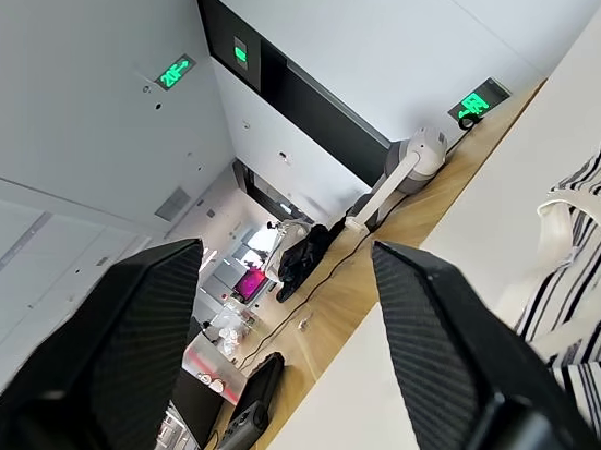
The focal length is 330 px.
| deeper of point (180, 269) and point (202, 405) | point (202, 405) |
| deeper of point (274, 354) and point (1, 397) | point (274, 354) |
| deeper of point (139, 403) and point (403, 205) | point (403, 205) |
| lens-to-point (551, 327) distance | 199 mm |
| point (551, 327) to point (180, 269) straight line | 220 mm |
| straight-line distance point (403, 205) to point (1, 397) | 768 mm |
